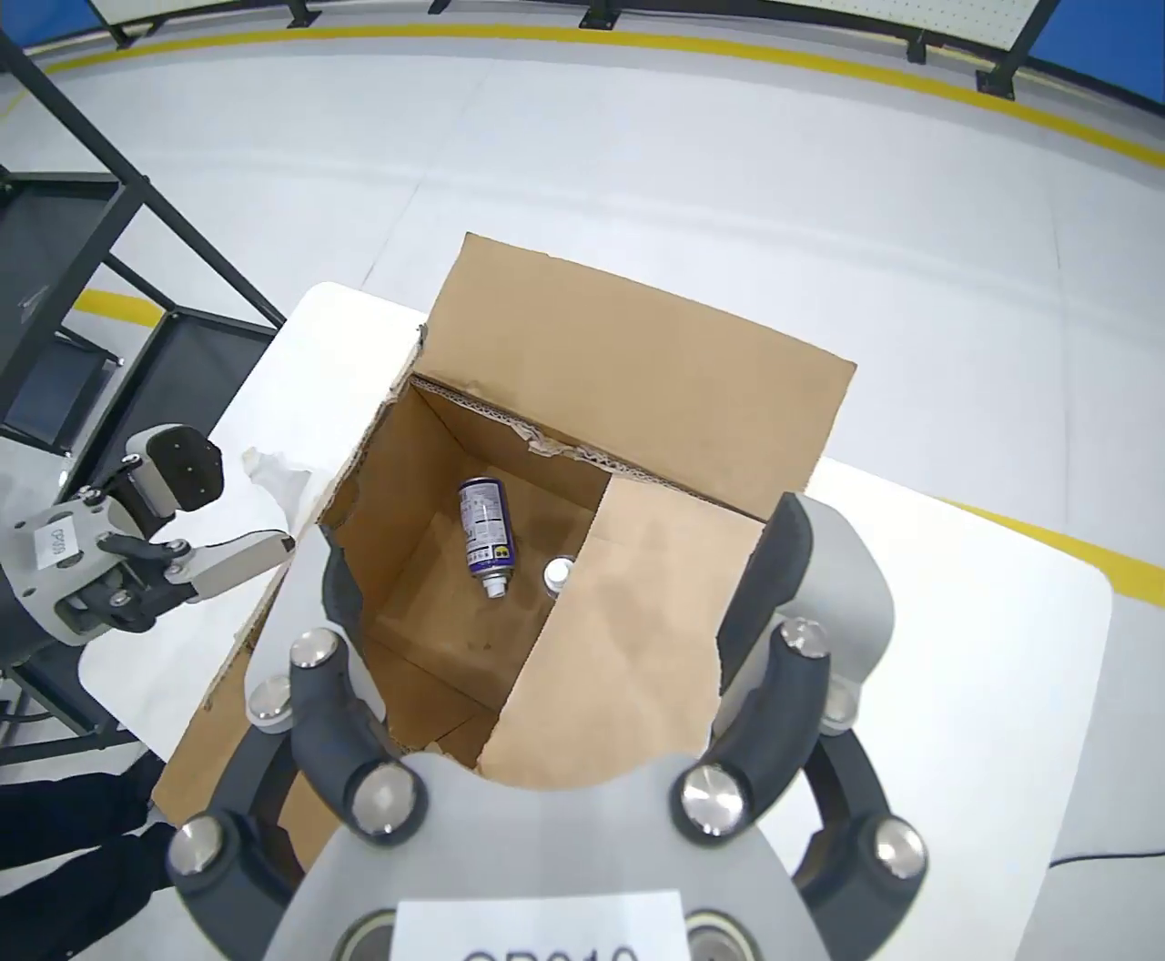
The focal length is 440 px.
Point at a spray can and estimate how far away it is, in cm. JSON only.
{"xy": [487, 535], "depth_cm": 42.6}
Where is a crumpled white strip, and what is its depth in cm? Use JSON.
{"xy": [273, 470], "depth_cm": 52.4}
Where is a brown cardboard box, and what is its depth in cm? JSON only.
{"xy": [635, 363], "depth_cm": 31.8}
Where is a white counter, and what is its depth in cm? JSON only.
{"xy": [957, 592], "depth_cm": 40.4}
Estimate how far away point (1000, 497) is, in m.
1.006
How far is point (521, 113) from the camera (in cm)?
155.0
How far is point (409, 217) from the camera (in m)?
1.418
